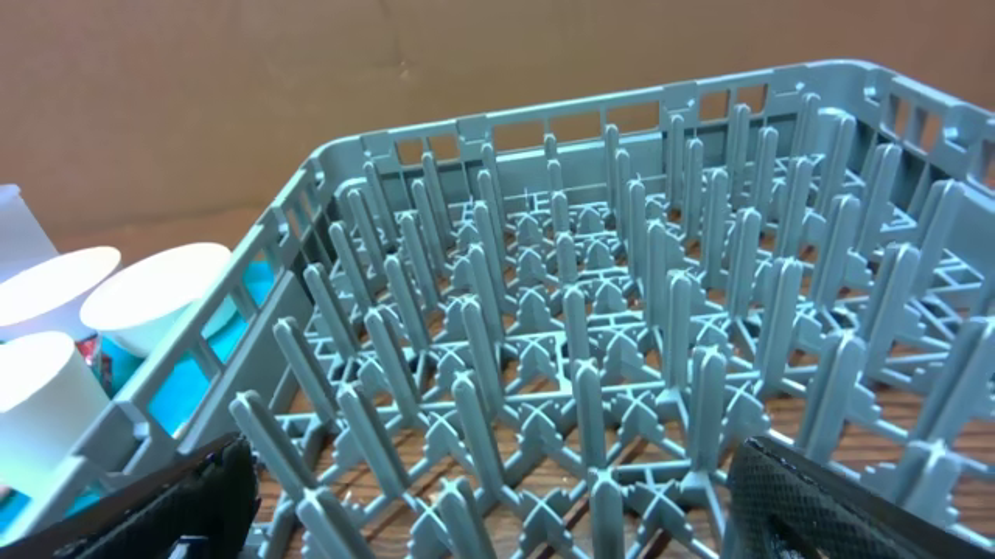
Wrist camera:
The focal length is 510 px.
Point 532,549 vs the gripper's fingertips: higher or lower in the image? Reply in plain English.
Point 532,549 is lower in the image.
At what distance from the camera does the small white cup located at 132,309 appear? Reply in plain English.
I'd say 16 inches.
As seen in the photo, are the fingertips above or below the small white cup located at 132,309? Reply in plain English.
In the photo, the fingertips are below the small white cup located at 132,309.
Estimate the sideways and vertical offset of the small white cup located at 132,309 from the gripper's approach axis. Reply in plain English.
It's 11 inches to the left and 5 inches down.
